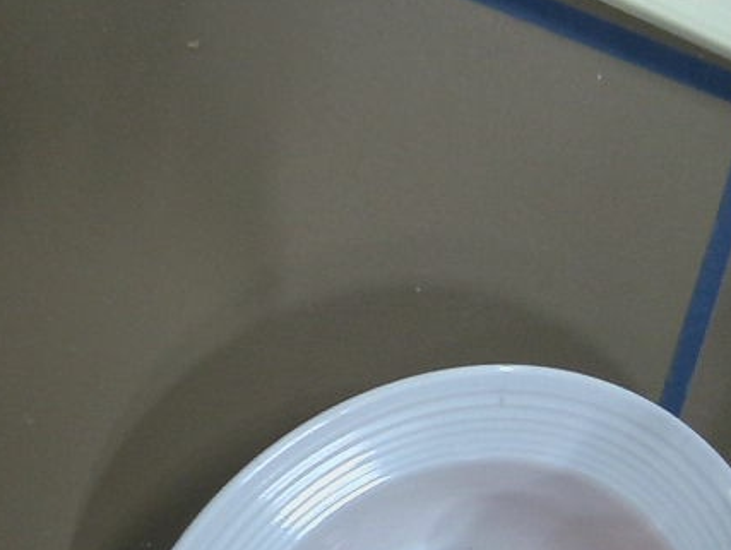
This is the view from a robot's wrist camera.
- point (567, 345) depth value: 27.6 centimetres
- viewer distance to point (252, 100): 23.8 centimetres
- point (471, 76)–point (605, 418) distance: 11.4 centimetres
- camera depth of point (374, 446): 22.4 centimetres
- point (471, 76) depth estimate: 25.7 centimetres
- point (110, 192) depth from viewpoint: 22.9 centimetres
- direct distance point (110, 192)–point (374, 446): 10.6 centimetres
